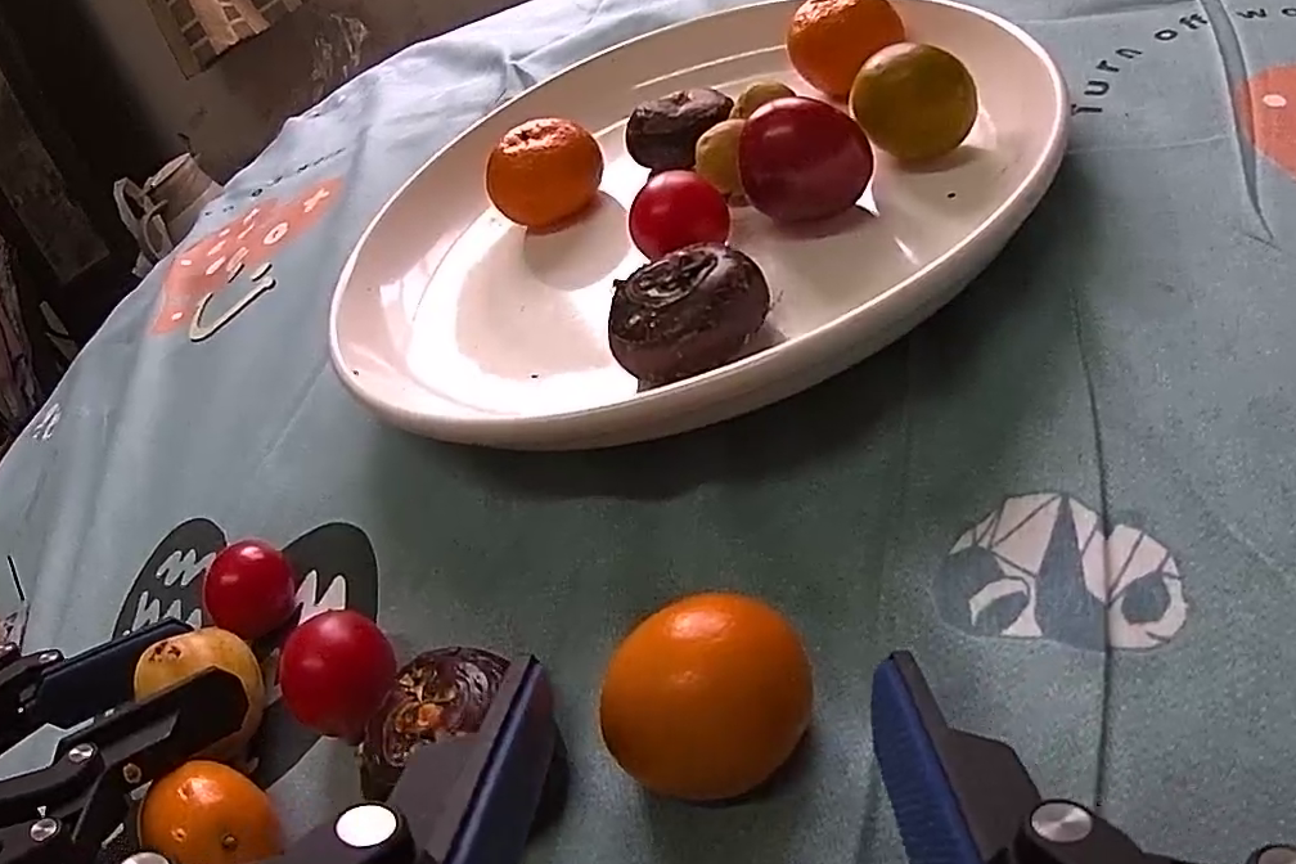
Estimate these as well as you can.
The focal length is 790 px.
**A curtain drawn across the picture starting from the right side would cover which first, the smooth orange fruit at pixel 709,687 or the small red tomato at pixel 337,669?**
The smooth orange fruit.

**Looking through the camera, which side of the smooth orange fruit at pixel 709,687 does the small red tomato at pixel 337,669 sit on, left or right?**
Left.

